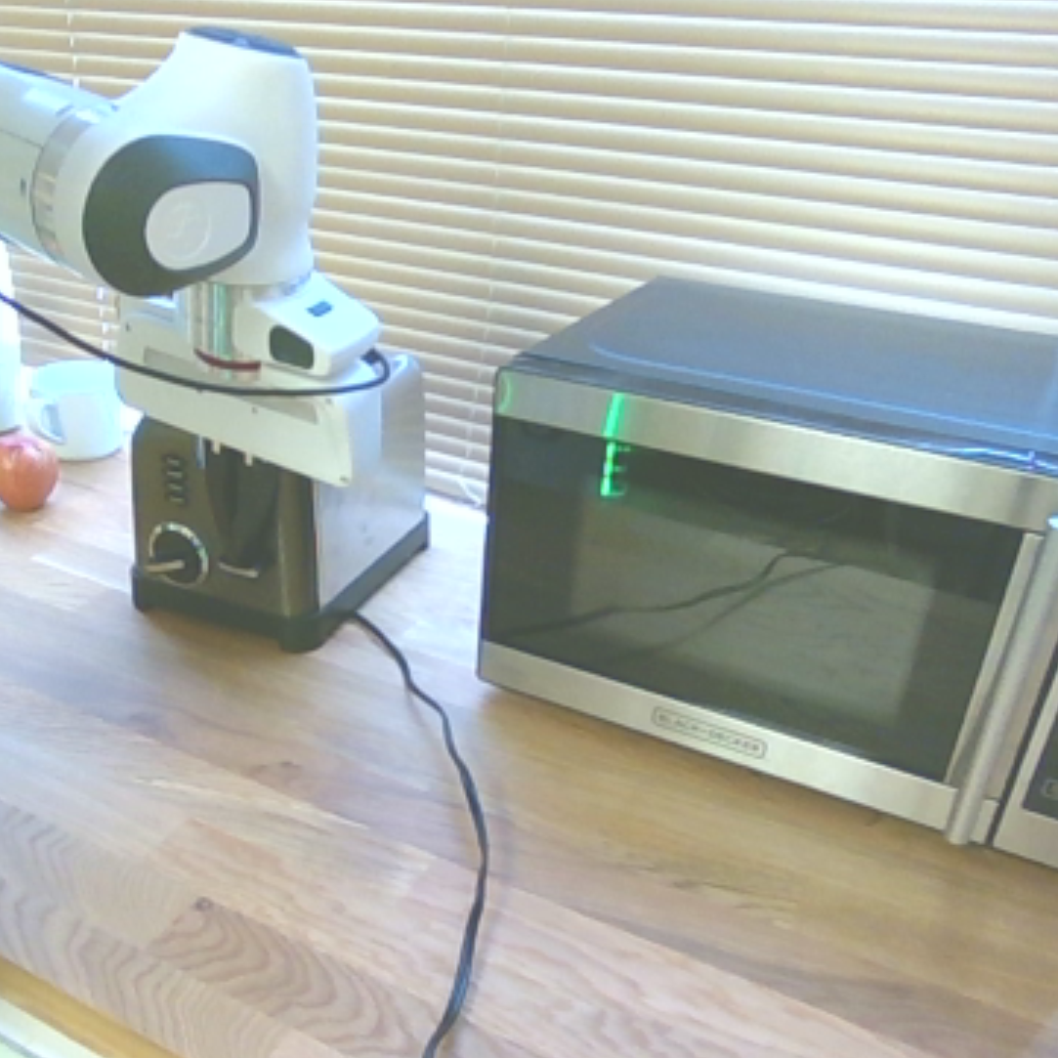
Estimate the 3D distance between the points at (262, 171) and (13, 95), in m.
0.14
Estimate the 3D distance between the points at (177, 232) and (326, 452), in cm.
17.8
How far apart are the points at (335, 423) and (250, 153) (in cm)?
16.6
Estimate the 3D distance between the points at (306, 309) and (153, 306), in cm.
12.9
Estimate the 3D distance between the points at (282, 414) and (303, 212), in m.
0.12
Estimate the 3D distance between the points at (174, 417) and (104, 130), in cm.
23.3
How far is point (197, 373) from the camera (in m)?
0.77
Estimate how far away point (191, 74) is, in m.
0.61
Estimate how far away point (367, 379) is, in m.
0.72
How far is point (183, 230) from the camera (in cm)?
60.7
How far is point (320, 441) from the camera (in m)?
0.74
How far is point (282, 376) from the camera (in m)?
0.71
